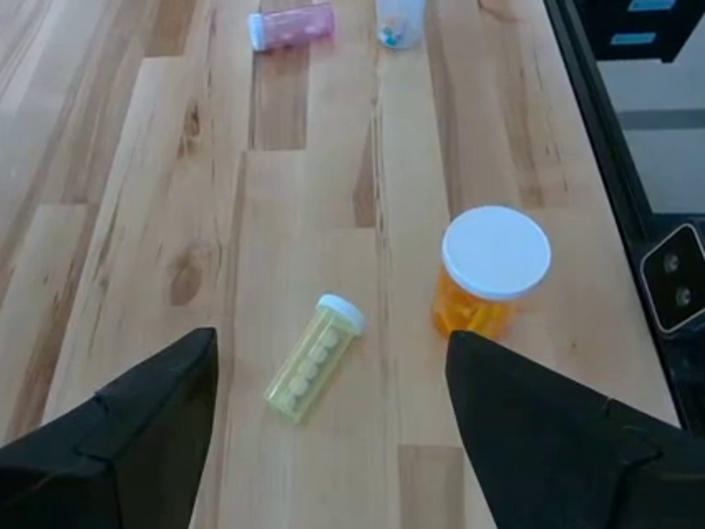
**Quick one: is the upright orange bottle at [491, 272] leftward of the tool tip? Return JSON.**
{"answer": false}

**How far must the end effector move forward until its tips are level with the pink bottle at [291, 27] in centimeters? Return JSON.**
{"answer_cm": 34.3}

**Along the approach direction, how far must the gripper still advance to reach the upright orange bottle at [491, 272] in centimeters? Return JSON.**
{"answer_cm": 11.6}

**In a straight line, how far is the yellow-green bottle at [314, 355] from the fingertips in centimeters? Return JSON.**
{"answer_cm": 17.7}

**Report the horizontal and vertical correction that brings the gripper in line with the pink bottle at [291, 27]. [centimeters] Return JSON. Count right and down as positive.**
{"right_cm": -1.3, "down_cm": -8.5}

